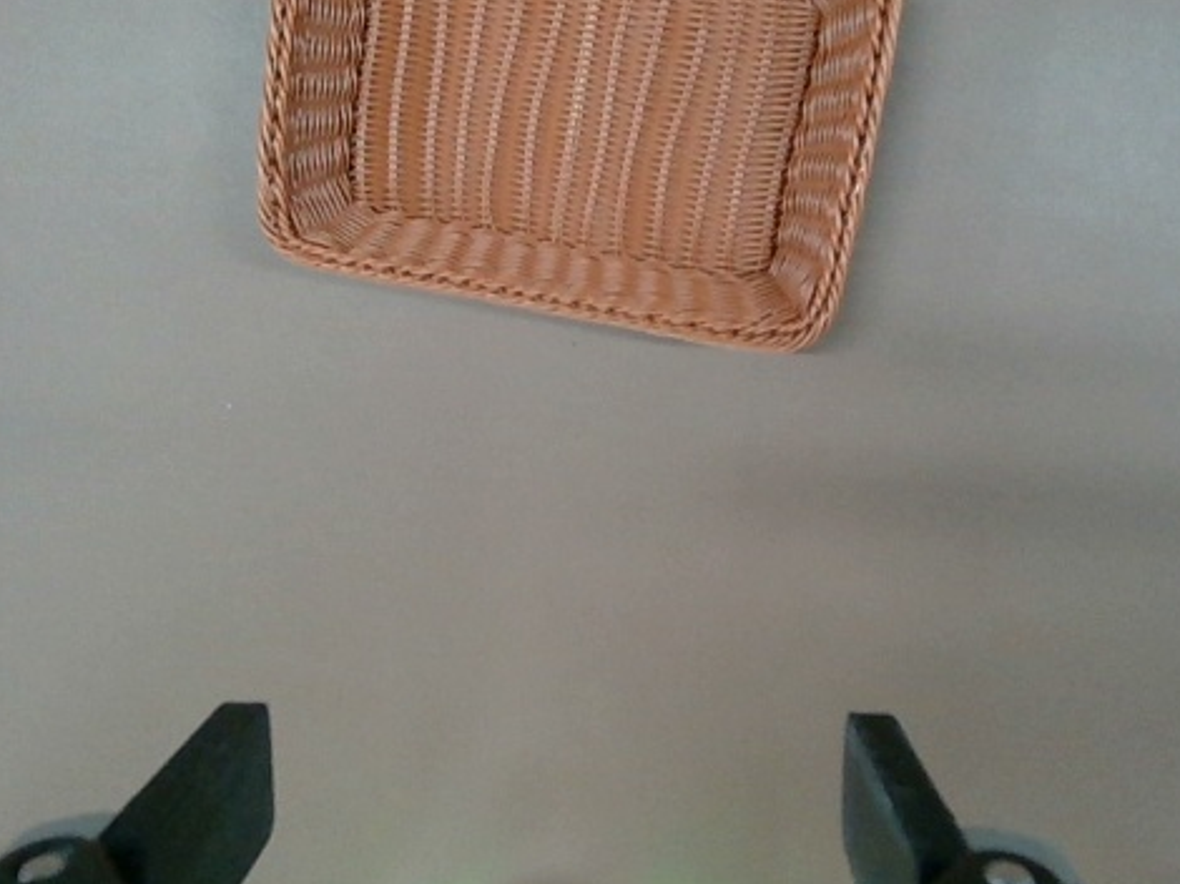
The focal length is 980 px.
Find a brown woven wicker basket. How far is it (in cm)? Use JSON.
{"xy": [576, 86], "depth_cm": 59.6}
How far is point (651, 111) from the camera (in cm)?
59.7
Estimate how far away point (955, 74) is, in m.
0.589
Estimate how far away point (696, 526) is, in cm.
65.4
